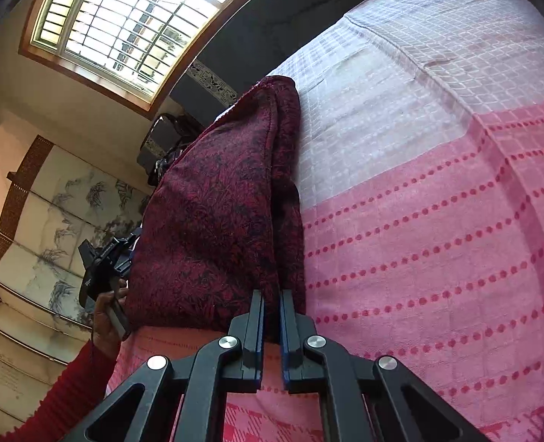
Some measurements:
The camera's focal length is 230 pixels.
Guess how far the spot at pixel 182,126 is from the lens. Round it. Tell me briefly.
The depth is 143 centimeters.
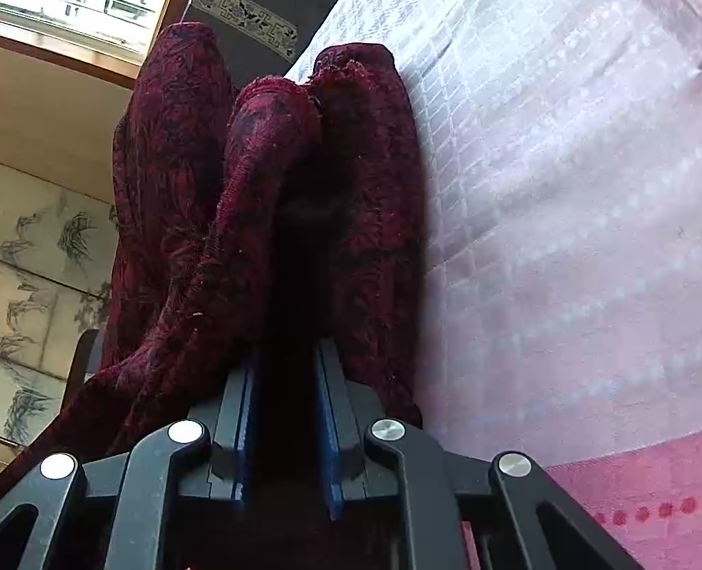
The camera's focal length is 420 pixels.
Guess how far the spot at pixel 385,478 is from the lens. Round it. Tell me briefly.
The depth is 7 centimeters.
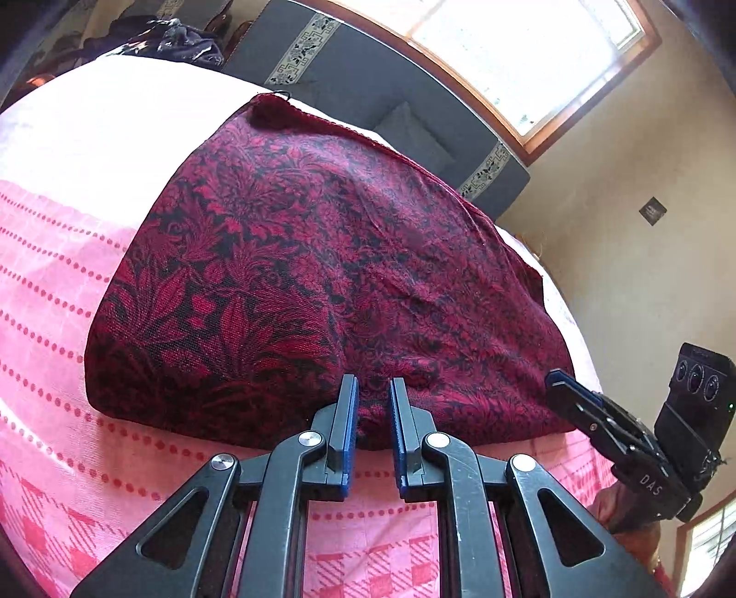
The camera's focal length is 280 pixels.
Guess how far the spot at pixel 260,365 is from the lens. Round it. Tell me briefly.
The depth is 9 centimeters.
